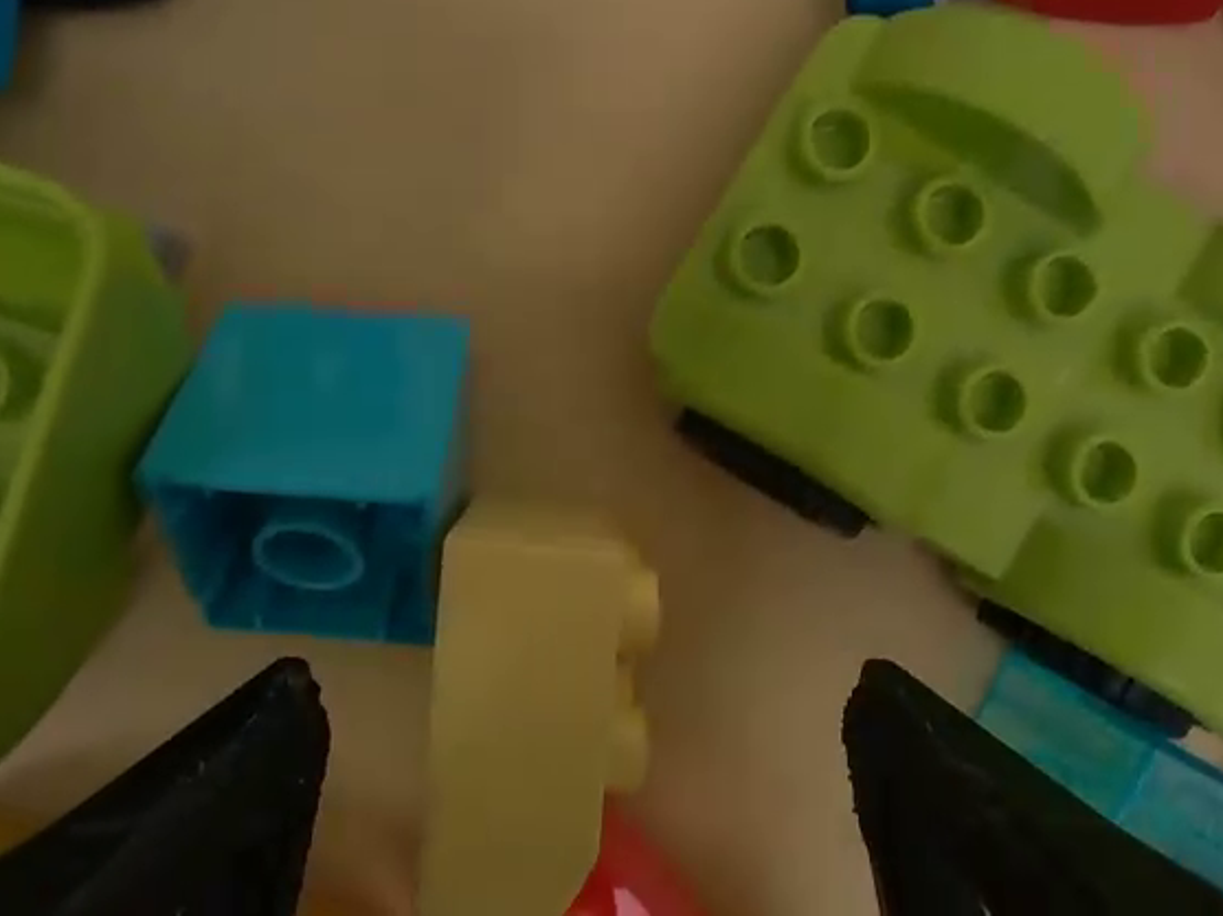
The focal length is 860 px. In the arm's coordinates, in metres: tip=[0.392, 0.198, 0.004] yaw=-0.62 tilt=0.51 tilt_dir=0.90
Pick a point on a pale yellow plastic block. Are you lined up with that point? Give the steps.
Pale yellow plastic block: at (550, 607)
Spot straight below the gripper: (580, 708)
Gap right in the image ~ -0.003 m
Gap up in the image ~ 0.011 m
Image right, in the arm's axes = (cos(yaw), sin(yaw)) = (cos(-0.62), sin(-0.62)) = (0.814, -0.581)
Image up, in the arm's axes = (-sin(yaw), cos(yaw)) = (0.581, 0.814)
Move = gap right * image right + gap up * image up = -0.003 * (0.814, -0.581) + 0.011 * (0.581, 0.814) = (0.004, 0.011) m
Goal = tip + move = (0.392, 0.198) + (0.004, 0.011) = (0.396, 0.209) m
Length of the move = sqrt(0.004**2 + 0.011**2) = 0.012 m
Lined up (within 0.02 m)? 0.012 < 0.02, so yes
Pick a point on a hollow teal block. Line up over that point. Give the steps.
Hollow teal block: at (301, 471)
Spot straight below the gripper: (580, 708)
Gap right in the image ~ -0.031 m
Gap up in the image ~ 0.026 m
Image right, in the arm's axes = (cos(yaw), sin(yaw)) = (cos(-0.62), sin(-0.62)) = (0.814, -0.581)
Image up, in the arm's axes = (-sin(yaw), cos(yaw)) = (0.581, 0.814)
Move = gap right * image right + gap up * image up = -0.031 * (0.814, -0.581) + 0.026 * (0.581, 0.814) = (-0.010, 0.039) m
Goal = tip + move = (0.392, 0.198) + (-0.010, 0.039) = (0.382, 0.237) m
Length of the move = sqrt((-0.010)**2 + 0.039**2) = 0.040 m
Already lined up (within 0.02 m)? 0.040 >= 0.02, so no
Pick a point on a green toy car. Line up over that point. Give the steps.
Green toy car: at (940, 321)
Spot straight below the gripper: (580, 708)
Gap right in the image ~ 0.045 m
Gap up in the image ~ 0.043 m
Image right, in the arm's axes = (cos(yaw), sin(yaw)) = (cos(-0.62), sin(-0.62)) = (0.814, -0.581)
Image up, in the arm's axes = (-sin(yaw), cos(yaw)) = (0.581, 0.814)
Move = gap right * image right + gap up * image up = 0.045 * (0.814, -0.581) + 0.043 * (0.581, 0.814) = (0.062, 0.009) m
Goal = tip + move = (0.392, 0.198) + (0.062, 0.009) = (0.454, 0.207) m
Length of the move = sqrt(0.062**2 + 0.009**2) = 0.063 m
Already lined up (within 0.02 m)? 0.063 >= 0.02, so no
